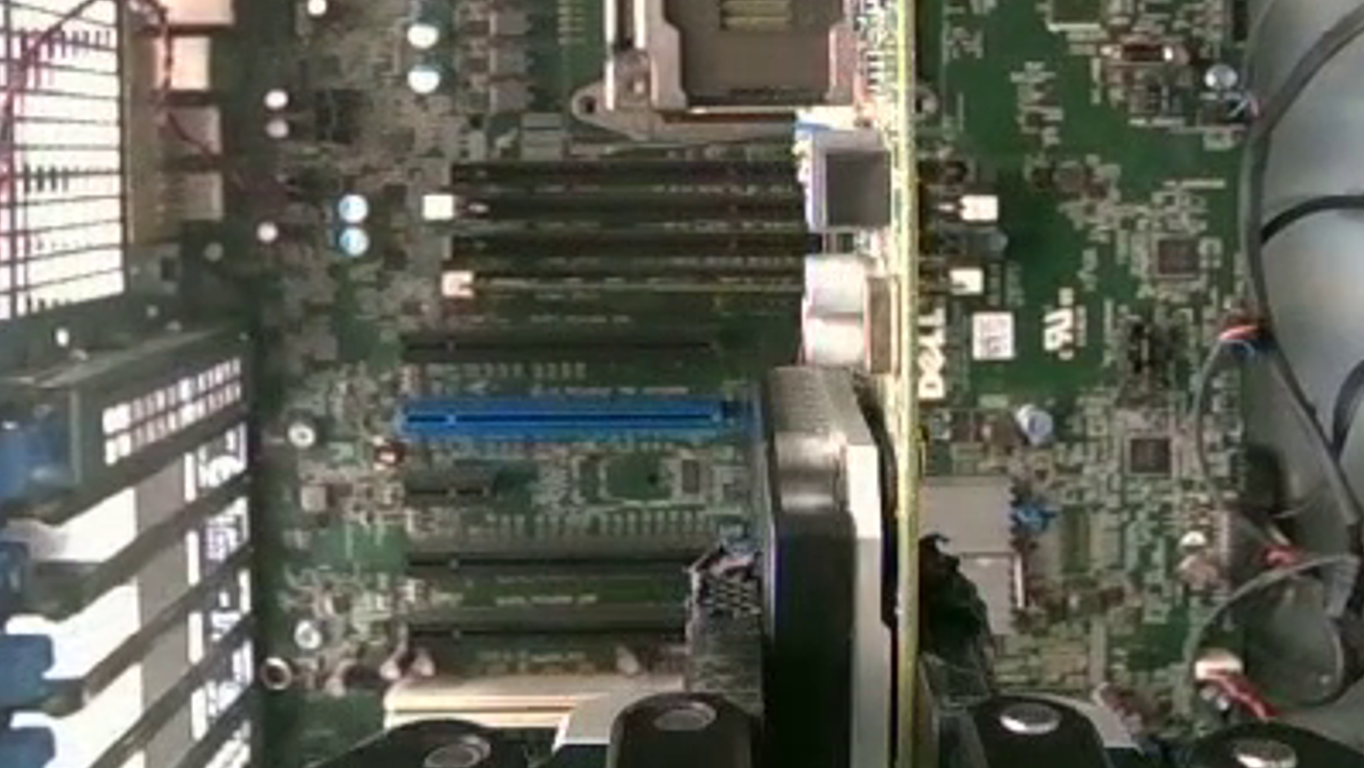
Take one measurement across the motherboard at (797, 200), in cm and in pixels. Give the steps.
Actual span ≈ 29.5 cm
Opposite edges: (190, 236), (1230, 176)
Apparent span = √((1230 − 190)² + (236 − 176)²) = 1042 px
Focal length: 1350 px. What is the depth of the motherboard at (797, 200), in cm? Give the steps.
Distance = focal length × actual span ÷ apparent span = 1350 × 29.5 ÷ 1042 = 38.2 cm
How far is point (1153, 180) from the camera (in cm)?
39.0
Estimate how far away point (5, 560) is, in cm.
27.2
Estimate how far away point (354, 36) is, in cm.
38.0
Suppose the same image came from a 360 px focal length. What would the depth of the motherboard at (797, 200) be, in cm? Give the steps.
Distance = focal length × actual span ÷ apparent span = 360 × 29.5 ÷ 1042 = 10.2 cm
